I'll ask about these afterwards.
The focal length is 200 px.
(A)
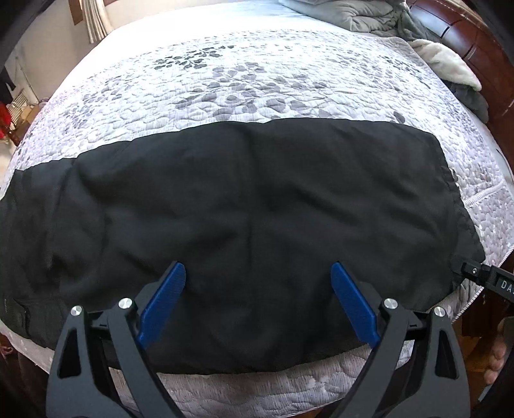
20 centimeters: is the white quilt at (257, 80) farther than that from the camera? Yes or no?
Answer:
Yes.
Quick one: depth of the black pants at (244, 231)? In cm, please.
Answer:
12.8 centimeters.
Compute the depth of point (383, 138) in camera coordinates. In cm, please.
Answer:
15.9 centimeters.
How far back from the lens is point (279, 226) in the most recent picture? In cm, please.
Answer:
13.1 centimeters.
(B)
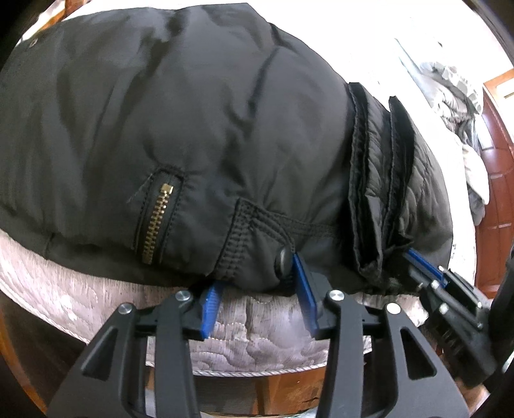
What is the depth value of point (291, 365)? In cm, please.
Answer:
13.8 centimeters.
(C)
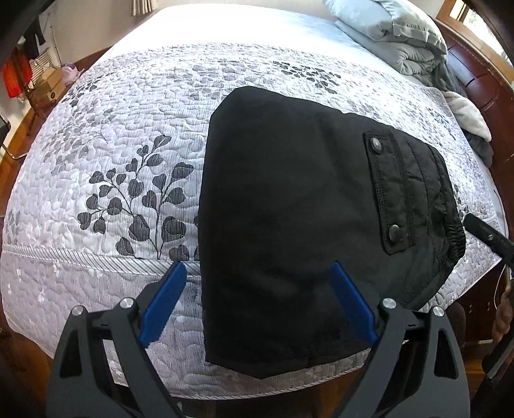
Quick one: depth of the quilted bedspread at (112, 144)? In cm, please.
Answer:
22.0 centimeters.
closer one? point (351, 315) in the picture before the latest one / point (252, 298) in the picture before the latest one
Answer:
Point (351, 315) in the picture before the latest one.
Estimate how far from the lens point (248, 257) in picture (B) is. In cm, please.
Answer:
9.5 centimeters.
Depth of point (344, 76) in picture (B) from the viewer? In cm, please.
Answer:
26.4 centimeters.
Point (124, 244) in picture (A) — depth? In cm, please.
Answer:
11.7 centimeters.
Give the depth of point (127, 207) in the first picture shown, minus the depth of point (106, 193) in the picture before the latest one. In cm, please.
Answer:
5.4 centimeters.
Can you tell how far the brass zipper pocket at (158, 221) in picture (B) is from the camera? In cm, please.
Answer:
8.0 centimeters.
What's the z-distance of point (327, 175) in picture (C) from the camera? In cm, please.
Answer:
15.5 centimeters.
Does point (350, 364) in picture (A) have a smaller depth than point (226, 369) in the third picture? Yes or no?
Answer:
Yes.
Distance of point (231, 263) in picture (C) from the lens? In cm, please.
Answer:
13.3 centimeters.
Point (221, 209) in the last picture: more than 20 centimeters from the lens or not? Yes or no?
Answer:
No.
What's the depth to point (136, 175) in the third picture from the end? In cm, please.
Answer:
13.6 centimeters.
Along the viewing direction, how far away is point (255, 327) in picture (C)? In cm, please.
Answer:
12.1 centimeters.
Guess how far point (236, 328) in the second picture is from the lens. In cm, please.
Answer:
12.5 centimeters.
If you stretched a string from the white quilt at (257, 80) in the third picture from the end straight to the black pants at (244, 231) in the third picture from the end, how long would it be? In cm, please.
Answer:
25.0 centimeters.
